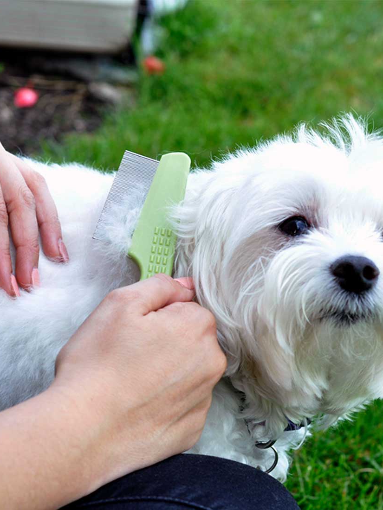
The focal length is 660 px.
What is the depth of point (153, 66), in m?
3.60
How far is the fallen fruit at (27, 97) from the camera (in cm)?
335.0
